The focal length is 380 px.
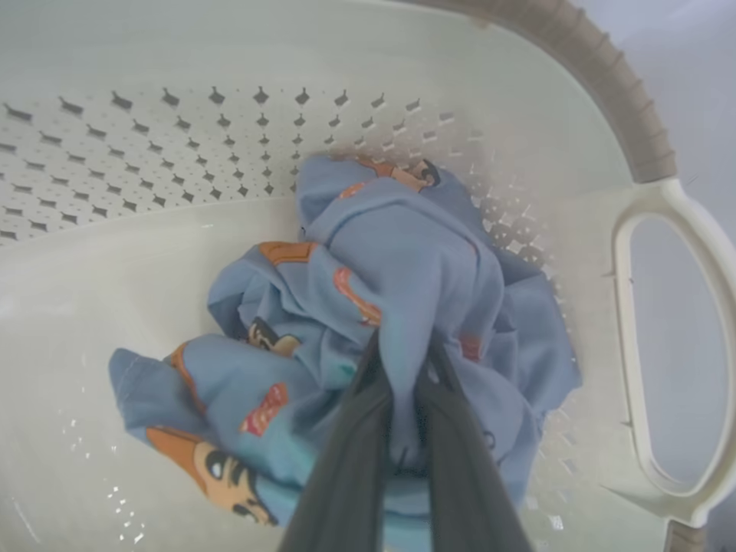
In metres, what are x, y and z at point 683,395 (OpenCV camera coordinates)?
(0.276, 0.106, 0.293)

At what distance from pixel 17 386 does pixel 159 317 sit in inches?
2.70

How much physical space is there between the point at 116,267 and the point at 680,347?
16.24 inches

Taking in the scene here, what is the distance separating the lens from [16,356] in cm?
19.5

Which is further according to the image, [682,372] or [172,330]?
[682,372]

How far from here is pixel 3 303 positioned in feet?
0.614

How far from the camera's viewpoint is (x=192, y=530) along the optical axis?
0.691ft

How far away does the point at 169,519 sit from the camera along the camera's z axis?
0.209 meters

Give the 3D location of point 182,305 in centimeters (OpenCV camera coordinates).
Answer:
(-9.7, 1.6, 21.3)

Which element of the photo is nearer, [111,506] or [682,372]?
[111,506]

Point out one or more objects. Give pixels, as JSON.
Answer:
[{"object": "clothes", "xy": [416, 261]}, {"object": "basket", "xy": [616, 77]}]

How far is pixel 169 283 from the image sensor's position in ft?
0.690

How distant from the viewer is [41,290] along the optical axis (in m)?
0.192

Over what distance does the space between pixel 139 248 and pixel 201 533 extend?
6.03 inches

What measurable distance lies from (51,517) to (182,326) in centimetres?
11.0

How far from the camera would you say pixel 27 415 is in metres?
0.197

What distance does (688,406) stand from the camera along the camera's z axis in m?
0.294
